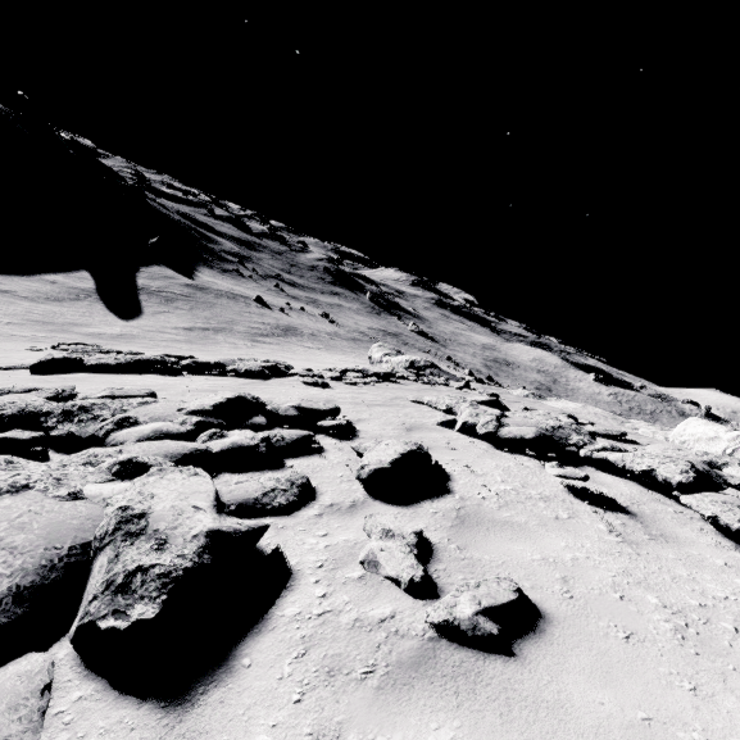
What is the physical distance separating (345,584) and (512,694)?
4.14 ft

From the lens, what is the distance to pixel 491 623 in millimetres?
2524

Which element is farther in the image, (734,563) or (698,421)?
(698,421)

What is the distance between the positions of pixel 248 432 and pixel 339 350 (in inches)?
1727

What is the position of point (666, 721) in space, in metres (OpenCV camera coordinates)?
(1.46, 1.73, 1.99)

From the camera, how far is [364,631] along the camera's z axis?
2548mm

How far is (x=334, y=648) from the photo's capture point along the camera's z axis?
242cm

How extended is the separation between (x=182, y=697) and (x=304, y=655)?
63cm

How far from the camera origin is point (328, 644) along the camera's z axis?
244cm

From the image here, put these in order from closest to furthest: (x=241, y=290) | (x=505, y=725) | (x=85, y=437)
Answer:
1. (x=505, y=725)
2. (x=85, y=437)
3. (x=241, y=290)

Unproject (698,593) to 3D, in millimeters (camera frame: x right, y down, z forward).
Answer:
(2572, 1752, 3179)

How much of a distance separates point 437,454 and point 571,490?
6.24 ft

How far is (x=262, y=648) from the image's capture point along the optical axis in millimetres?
2405

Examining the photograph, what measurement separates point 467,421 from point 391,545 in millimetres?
4873

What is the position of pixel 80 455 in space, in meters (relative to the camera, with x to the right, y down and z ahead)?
(-3.29, 0.98, 4.69)

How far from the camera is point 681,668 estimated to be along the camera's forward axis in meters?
2.32

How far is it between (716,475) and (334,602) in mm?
6119

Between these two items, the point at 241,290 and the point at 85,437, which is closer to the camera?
the point at 85,437

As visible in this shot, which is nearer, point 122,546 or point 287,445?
point 122,546

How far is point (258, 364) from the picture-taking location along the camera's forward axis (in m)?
14.8

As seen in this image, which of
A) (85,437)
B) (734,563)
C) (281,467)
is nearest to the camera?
(734,563)

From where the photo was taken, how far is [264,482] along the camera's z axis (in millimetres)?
4482

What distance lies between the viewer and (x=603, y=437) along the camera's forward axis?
35.5ft
